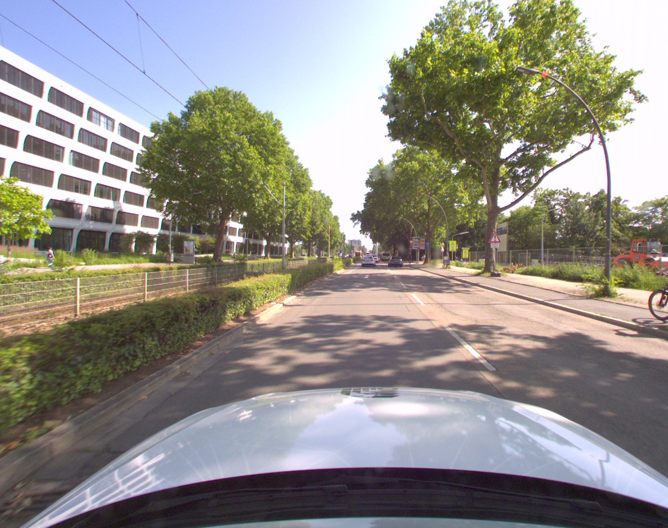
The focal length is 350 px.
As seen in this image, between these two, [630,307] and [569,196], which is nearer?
[630,307]

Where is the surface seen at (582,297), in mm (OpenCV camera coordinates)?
(8871, 1174, 11729)

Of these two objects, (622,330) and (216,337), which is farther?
(622,330)

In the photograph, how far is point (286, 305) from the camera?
35.1 ft

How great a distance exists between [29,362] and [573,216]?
54.7 metres

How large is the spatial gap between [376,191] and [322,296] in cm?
3774

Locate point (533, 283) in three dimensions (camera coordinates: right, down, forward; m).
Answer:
(9.77, 0.95, 16.26)

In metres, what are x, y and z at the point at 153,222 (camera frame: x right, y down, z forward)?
(-33.04, -7.66, 68.03)

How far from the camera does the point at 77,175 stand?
5132cm

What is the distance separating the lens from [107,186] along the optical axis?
57071 millimetres

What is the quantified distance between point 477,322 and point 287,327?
4.16m

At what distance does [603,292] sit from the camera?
1188cm

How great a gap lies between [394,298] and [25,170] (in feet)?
168

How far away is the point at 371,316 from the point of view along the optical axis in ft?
27.6

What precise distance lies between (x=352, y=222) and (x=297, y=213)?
1241cm

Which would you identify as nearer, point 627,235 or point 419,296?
point 419,296

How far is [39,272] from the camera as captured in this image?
11.8m

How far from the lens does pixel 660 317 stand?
303 inches

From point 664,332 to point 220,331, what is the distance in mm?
8819

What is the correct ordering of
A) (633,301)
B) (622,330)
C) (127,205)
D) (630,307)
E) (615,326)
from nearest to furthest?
(622,330)
(615,326)
(630,307)
(633,301)
(127,205)

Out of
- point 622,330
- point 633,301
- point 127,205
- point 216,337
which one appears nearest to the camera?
point 216,337

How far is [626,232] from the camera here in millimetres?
47917

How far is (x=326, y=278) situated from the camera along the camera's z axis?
73.0ft
